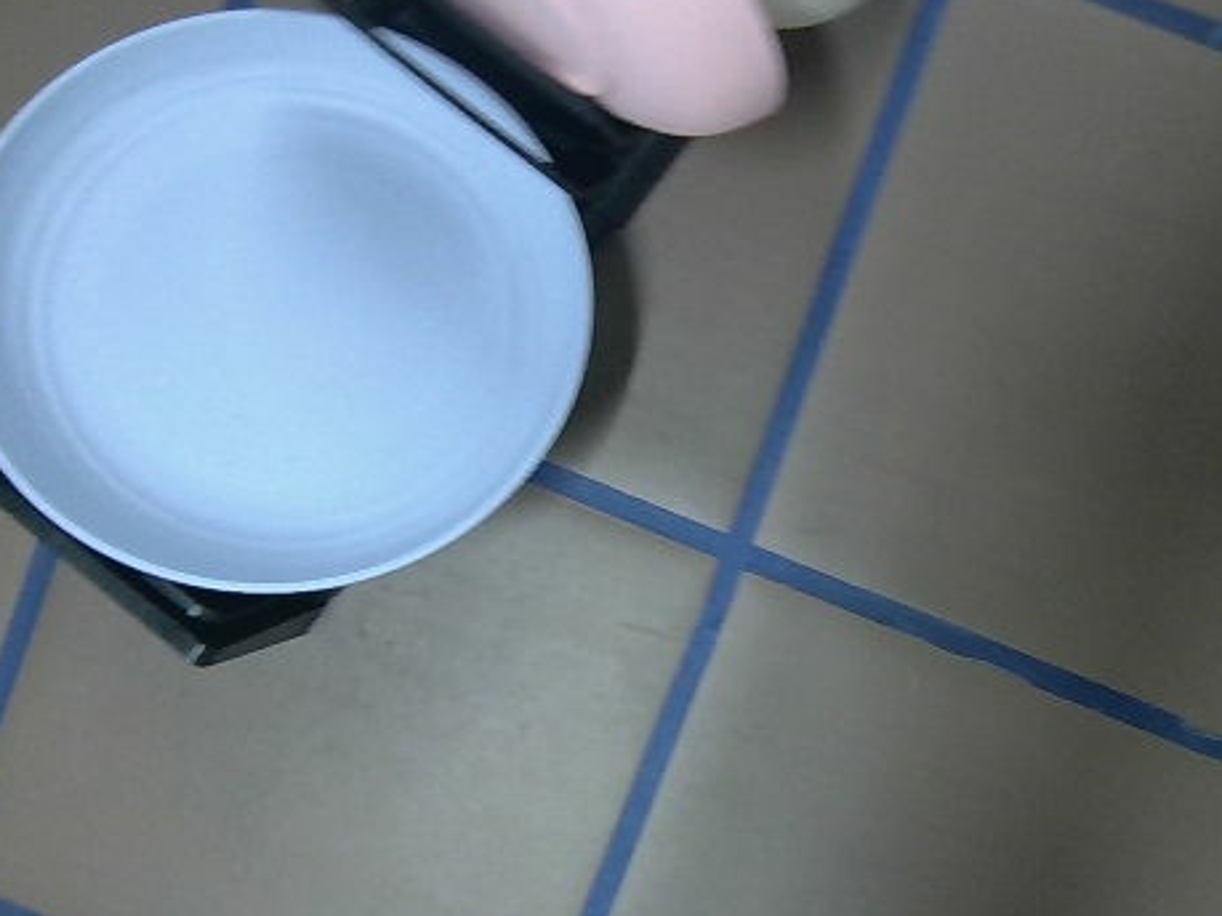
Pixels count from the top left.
Planning a pinch grasp: is the plate at pixel (x=267, y=310) narrower than the 0.3 metres finger gap? Answer yes or no.
Yes.
How far is the plate at pixel (x=267, y=310) from where the picture was taken in m? Answer in a sentence.
The z-distance from the camera to the plate at pixel (x=267, y=310) is 0.447 metres.
